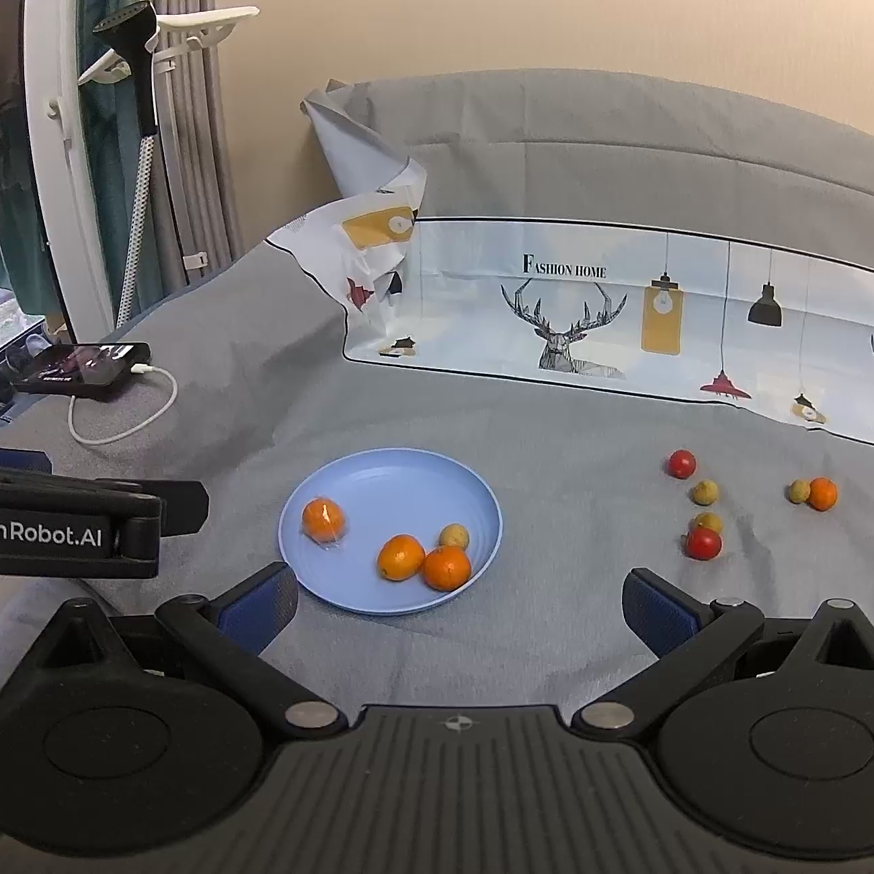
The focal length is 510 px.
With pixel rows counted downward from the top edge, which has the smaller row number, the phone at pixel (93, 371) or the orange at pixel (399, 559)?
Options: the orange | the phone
the phone

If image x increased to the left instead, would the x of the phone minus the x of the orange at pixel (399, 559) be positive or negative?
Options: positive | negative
positive

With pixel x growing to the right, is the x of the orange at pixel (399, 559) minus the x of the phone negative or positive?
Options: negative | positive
positive

